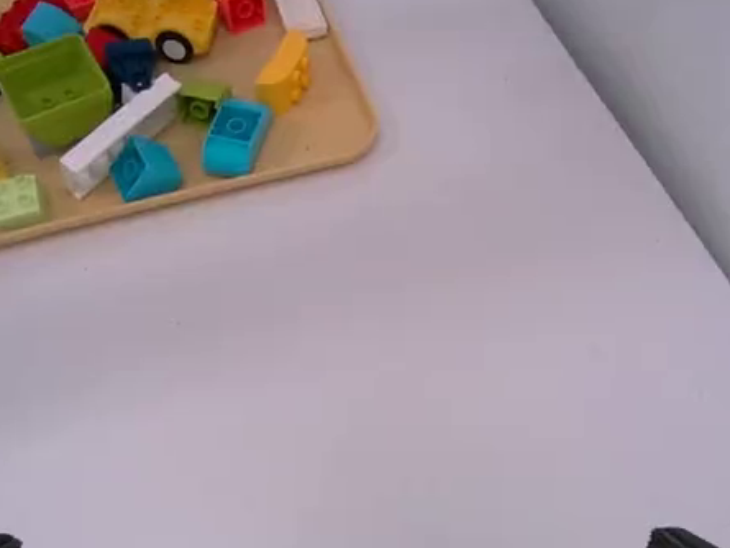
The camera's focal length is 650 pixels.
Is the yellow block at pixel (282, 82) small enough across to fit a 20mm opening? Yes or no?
No.
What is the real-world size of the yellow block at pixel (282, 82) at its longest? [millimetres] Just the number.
52
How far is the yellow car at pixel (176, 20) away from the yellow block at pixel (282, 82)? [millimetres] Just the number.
109
